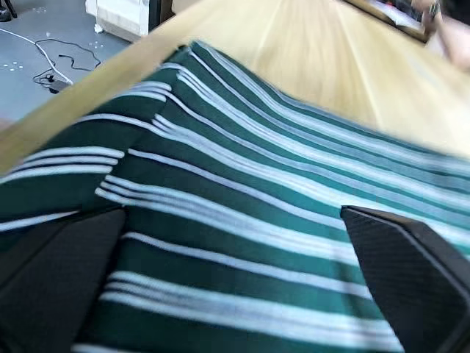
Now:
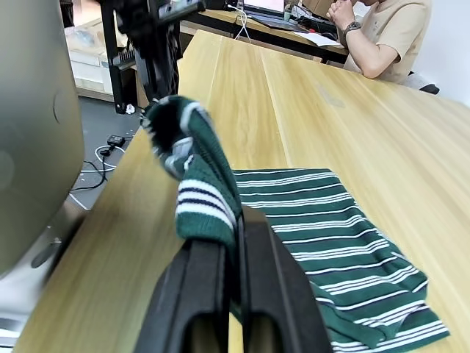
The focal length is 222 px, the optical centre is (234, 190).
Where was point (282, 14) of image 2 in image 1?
out of view
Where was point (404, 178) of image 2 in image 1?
out of view
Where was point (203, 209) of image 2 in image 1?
moved
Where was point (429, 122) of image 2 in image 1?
out of view
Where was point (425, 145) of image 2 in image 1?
out of view
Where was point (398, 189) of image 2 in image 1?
out of view
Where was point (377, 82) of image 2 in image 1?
[467, 78]
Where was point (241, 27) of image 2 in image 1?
out of view
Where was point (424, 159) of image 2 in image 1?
out of view
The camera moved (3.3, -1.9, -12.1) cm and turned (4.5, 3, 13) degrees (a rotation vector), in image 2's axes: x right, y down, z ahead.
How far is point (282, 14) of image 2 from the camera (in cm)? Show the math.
Match in image 1: out of view, so can't triangulate
Depth ≈ 124.2 cm
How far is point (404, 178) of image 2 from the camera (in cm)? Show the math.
Match in image 1: out of view, so can't triangulate
Depth ≈ 36.5 cm
